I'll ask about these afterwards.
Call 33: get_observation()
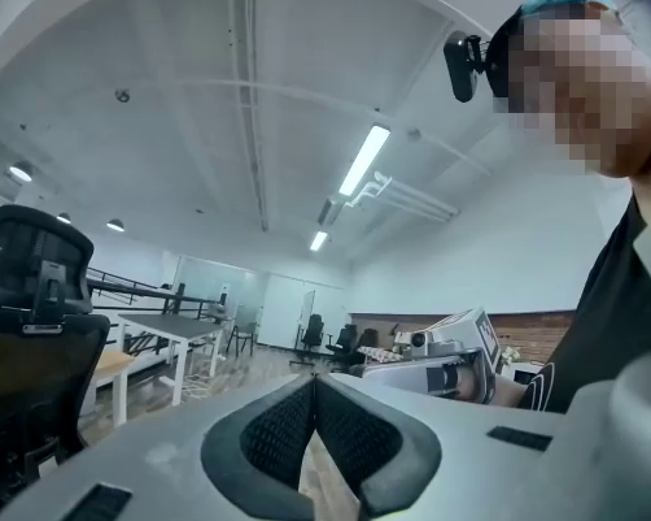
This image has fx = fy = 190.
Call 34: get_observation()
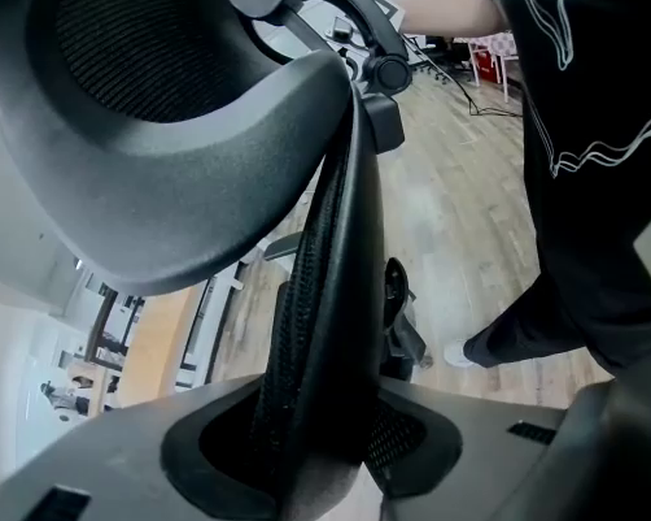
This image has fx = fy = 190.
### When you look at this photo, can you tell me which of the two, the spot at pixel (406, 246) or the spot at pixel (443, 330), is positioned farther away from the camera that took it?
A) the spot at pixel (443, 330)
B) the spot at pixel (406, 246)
B) the spot at pixel (406, 246)

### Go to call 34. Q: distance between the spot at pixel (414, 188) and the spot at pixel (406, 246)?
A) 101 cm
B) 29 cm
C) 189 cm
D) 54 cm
D) 54 cm

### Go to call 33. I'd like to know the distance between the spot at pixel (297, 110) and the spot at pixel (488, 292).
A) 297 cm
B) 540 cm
A) 297 cm

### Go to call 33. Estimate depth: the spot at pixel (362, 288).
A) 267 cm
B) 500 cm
B) 500 cm

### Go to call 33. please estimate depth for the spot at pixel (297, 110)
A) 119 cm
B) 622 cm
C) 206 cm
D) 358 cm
C) 206 cm

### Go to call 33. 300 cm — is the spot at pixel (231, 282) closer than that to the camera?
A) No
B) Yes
A) No

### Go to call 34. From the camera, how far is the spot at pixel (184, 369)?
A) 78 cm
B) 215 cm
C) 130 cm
C) 130 cm

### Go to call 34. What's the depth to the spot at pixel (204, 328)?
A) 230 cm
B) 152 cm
B) 152 cm

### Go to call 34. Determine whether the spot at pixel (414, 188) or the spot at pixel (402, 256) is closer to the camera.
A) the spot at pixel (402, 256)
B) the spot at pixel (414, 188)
A) the spot at pixel (402, 256)

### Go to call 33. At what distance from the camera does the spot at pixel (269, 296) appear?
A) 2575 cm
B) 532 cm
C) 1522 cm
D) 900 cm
B) 532 cm

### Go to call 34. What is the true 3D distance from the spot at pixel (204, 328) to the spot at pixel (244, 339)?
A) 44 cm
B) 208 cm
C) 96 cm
A) 44 cm

